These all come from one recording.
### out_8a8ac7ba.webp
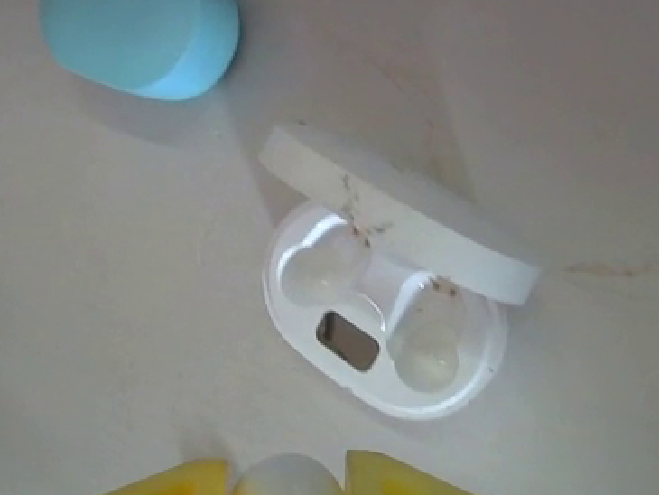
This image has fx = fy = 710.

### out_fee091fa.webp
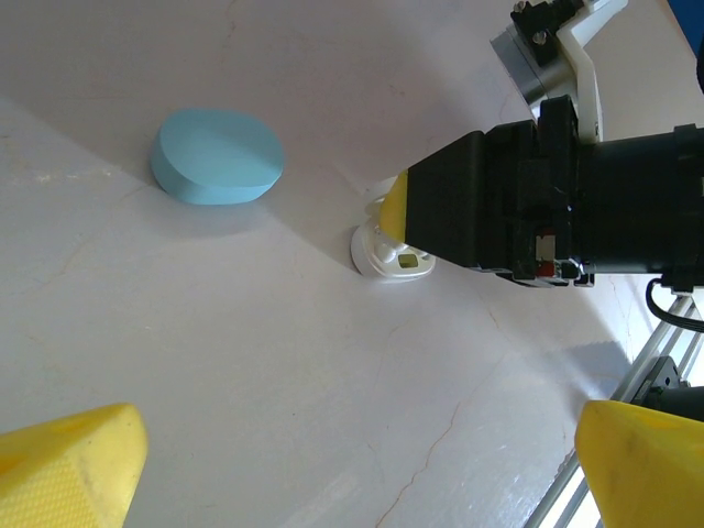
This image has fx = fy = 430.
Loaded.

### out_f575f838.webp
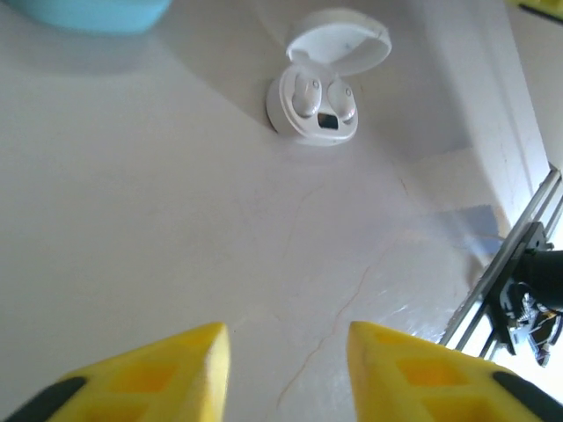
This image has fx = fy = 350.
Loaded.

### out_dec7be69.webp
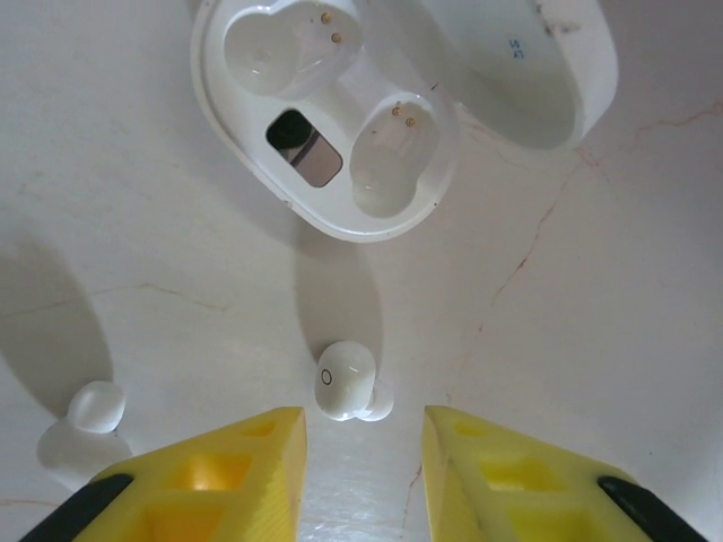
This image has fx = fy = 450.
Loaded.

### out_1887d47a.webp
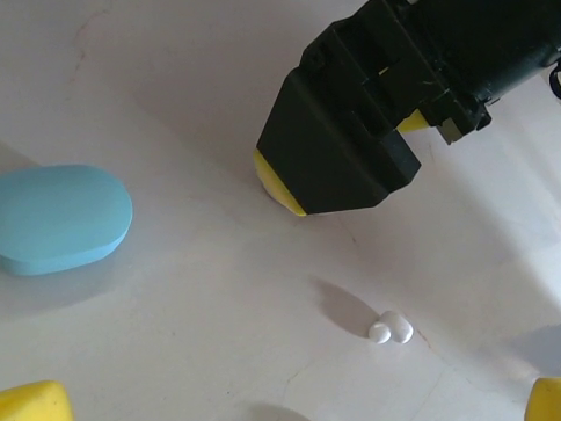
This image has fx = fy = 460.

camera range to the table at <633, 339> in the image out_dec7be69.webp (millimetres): 157
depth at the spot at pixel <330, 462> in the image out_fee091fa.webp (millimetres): 202
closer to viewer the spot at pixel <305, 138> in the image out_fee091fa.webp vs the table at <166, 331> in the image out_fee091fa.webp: table at <166, 331> in the image out_fee091fa.webp
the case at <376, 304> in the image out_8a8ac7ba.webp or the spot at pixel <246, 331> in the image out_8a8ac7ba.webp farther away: spot at pixel <246, 331> in the image out_8a8ac7ba.webp
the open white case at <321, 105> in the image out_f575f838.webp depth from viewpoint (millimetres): 180
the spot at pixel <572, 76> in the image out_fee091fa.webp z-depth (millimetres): 186
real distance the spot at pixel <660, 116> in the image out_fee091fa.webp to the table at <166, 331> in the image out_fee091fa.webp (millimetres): 717
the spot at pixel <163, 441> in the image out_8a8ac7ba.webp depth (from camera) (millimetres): 208
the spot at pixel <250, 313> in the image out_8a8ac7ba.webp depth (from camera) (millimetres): 194
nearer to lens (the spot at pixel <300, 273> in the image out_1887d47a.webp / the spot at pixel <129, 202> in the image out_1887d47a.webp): spot at pixel <129, 202> in the image out_1887d47a.webp
